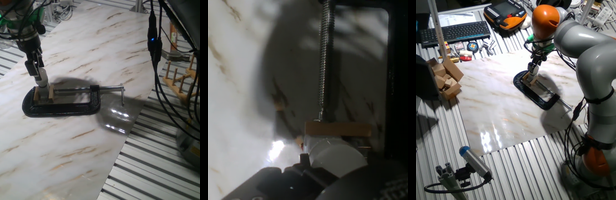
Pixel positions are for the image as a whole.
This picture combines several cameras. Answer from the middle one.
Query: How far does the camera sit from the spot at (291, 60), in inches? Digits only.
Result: 12.4
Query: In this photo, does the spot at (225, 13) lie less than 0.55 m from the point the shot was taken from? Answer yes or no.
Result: Yes.
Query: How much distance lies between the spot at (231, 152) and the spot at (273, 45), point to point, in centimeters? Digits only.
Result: 14.2
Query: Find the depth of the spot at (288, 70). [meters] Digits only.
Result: 0.314
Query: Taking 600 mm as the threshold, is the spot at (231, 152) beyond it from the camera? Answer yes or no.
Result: No.
